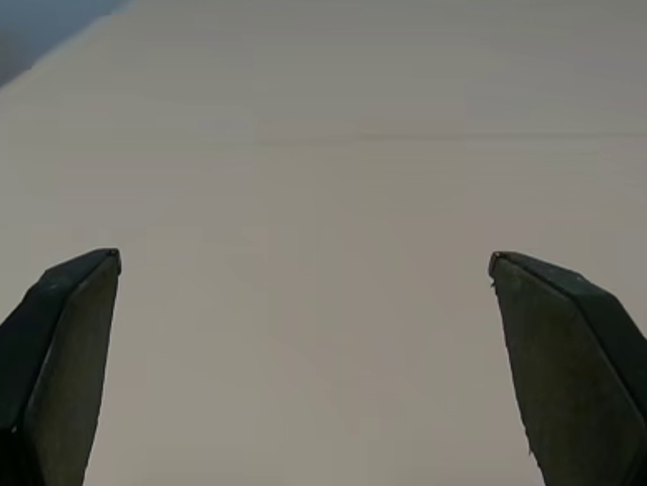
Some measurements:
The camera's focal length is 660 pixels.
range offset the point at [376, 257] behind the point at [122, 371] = 0.055 meters
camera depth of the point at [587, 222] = 0.298 meters
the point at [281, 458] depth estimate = 0.195 meters
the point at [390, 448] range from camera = 0.198 meters
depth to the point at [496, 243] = 0.286 meters
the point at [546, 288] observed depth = 0.106 meters
